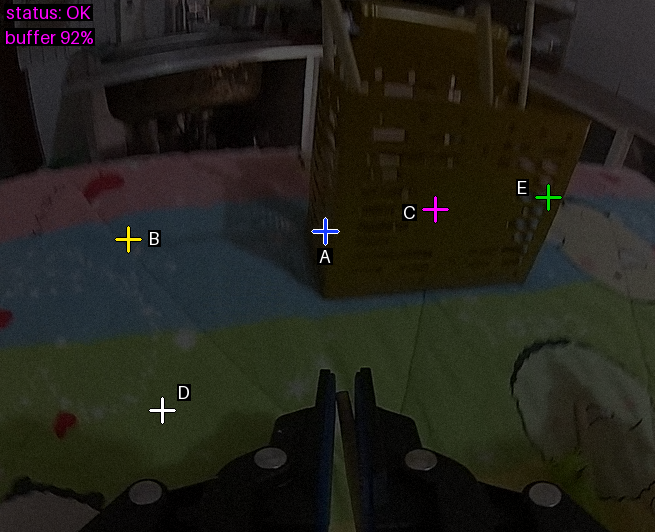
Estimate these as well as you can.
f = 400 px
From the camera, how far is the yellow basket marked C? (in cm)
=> 21.2 centimeters
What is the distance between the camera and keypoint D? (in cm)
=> 17.2 centimeters
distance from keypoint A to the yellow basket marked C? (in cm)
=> 6.4 centimeters
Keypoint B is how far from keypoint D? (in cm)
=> 13.9 centimeters
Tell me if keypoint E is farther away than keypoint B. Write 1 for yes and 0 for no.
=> 0
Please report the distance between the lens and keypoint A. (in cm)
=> 22.9 centimeters
